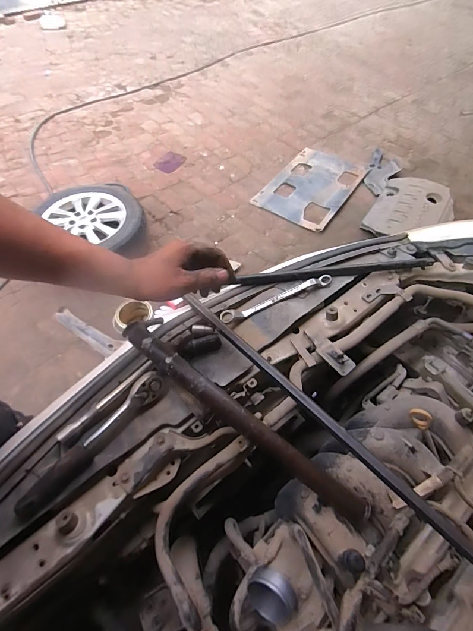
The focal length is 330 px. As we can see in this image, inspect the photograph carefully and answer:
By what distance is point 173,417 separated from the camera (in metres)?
0.511

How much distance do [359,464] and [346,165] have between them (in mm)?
2127

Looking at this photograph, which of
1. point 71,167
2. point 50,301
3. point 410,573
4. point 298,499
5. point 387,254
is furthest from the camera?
point 71,167

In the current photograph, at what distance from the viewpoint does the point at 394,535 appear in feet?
1.362

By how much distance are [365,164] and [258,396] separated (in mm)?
2082

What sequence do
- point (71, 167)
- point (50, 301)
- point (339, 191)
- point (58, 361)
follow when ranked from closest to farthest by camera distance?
1. point (58, 361)
2. point (50, 301)
3. point (339, 191)
4. point (71, 167)

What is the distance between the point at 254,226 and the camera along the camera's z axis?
1.923m

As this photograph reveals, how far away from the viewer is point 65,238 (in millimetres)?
394

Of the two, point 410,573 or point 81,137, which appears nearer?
point 410,573

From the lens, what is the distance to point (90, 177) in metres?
2.184

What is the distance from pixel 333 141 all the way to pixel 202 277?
2.364 m

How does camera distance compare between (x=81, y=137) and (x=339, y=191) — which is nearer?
(x=339, y=191)

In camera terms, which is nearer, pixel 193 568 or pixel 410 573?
pixel 410 573

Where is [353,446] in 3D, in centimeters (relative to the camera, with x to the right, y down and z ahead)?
(15.5, 17.4, 44.2)

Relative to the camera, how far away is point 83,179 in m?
2.171

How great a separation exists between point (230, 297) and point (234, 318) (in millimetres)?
45

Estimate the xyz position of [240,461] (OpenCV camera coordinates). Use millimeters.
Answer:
(6, 228, 519)

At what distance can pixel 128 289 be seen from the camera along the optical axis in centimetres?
41.8

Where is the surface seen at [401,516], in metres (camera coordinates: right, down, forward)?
(0.215, 0.261, 0.433)

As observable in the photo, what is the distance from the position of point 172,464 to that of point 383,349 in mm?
437

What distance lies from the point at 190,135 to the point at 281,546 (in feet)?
8.588

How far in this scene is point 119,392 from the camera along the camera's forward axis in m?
0.513

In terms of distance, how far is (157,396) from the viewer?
1.690 feet
